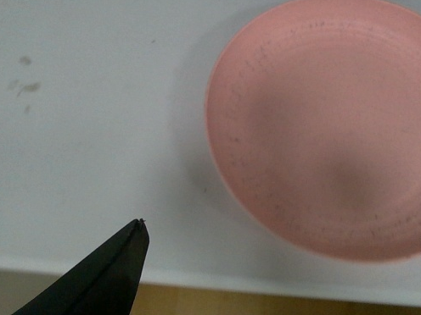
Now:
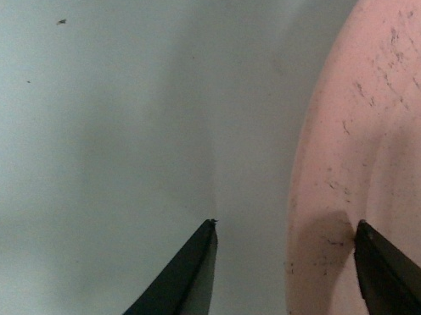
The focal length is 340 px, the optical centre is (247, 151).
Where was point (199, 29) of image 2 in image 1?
[195, 47]
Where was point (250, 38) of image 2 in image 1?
[213, 51]
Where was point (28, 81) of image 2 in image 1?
[134, 58]
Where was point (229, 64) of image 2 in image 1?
[204, 58]
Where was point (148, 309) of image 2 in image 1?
on the gripper
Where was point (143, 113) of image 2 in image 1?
[171, 71]
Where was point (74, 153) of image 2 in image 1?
[144, 81]
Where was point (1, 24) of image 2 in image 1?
[130, 41]
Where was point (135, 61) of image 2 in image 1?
[171, 55]
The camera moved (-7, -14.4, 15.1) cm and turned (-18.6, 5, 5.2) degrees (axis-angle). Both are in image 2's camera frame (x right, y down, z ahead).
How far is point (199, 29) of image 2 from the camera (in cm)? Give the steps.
In image 1: (195, 47)
Lens distortion: small
Without the rotation = (195, 47) rotated by (18.6, -5, -5.2) degrees = (135, -88)
Shift in y = -88 - 29 = -117 px
Pixels from centre = -88 - 151 = -239 px
Depth = (focal length * move down - pixels from centre * move ahead) / shift = (340 * (-14.4) - (-239) * 15.1) / (-117) = (-4896 - (-3608.9)) / (-117) = -1287.1 / (-117) = 11.0 cm
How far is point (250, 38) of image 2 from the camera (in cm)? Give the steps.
In image 1: (213, 51)
Lens distortion: small
Without the rotation = (213, 51) rotated by (18.6, -5, -5.2) degrees = (158, -84)
Shift in y = -84 - 38 = -122 px
Pixels from centre = -84 - 151 = -235 px
Depth = (focal length * move down - pixels from centre * move ahead) / shift = (340 * (-14.4) - (-235) * 15.1) / (-122) = (-4896 - (-3548.5)) / (-122) = -1347.5 / (-122) = 11.0 cm
